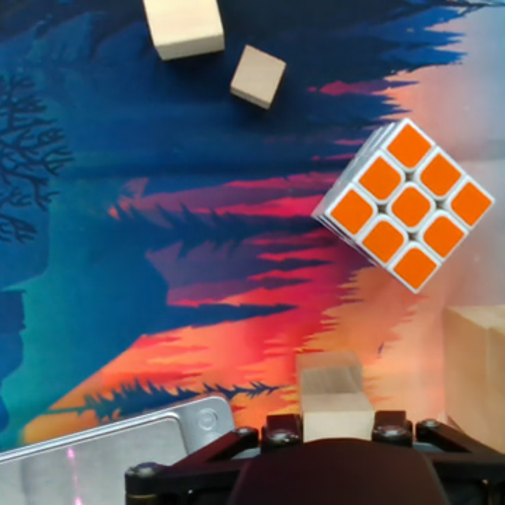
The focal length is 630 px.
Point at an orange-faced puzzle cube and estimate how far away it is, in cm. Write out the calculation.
Position in the image: (401, 205)
Edges: (364, 254), (444, 153)
Apparent span = √((444 − 364)² + (254 − 153)²) = 129 px
Physical span ≈ 5.6 cm
Distance from the camera = focal length × physical span / apparent span = 630 × 5.6 / 129 = 27.3 cm
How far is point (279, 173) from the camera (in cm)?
31.8
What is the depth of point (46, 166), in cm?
30.0
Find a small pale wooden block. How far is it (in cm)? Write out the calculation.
Position in the image: (261, 69)
Edges: (248, 100), (267, 53)
Apparent span = √((267 − 248)² + (100 − 53)²) = 51 px
Physical span ≈ 2.3 cm
Distance from the camera = focal length × physical span / apparent span = 630 × 2.3 / 51 = 28.4 cm
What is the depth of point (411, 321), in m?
0.34
